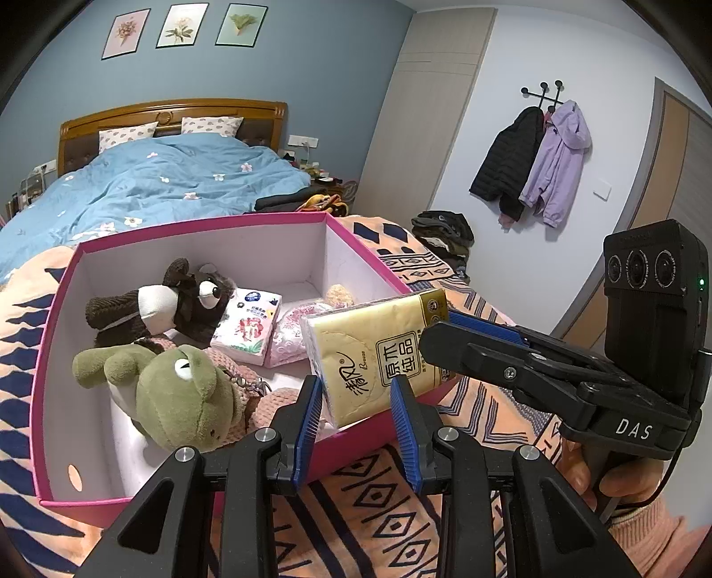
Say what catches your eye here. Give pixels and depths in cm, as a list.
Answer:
- green frog [177,391]: 11.1 cm
- brown bear [177,303]: 21.2 cm
- blue duvet [155,187]: 77.8 cm
- pink box [200,226]: 23.6 cm
- pink pouch [289,334]: 24.6 cm
- white tissue pack [249,329]: 24.1 cm

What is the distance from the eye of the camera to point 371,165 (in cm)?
218.7

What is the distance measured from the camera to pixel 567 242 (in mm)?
1072

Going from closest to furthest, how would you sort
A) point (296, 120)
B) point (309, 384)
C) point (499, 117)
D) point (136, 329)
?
point (309, 384) < point (136, 329) < point (499, 117) < point (296, 120)

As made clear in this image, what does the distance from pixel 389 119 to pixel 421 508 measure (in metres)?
2.472

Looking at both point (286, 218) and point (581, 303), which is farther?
point (581, 303)

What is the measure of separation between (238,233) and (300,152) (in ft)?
6.869

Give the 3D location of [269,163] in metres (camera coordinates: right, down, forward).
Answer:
(-0.516, -0.874, 1.362)

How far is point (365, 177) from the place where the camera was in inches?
90.09

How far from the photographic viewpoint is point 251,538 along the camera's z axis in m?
0.040

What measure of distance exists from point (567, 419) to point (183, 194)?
1.153 metres

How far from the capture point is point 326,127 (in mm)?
1865

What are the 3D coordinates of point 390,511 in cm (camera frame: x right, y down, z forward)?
(2.7, 16.4, 18.3)

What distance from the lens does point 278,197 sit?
29.85 inches

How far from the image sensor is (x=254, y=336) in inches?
9.39

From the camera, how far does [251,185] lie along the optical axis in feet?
3.324

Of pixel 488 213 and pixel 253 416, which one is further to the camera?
pixel 488 213

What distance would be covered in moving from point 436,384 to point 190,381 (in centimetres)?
12.7
